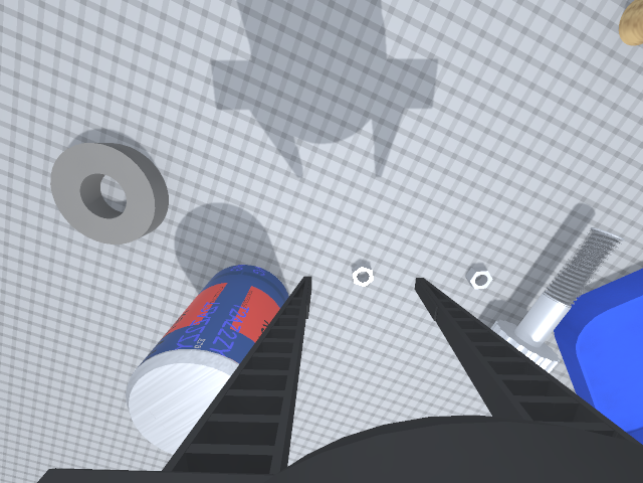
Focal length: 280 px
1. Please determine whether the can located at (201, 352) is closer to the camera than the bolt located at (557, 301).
Yes
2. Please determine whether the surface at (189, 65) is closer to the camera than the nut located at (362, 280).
Yes
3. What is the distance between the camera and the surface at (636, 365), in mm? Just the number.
263
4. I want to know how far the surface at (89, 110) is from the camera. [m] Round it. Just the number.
0.20
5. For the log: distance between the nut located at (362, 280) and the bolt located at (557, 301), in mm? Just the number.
145
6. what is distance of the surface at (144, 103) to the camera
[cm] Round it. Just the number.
20
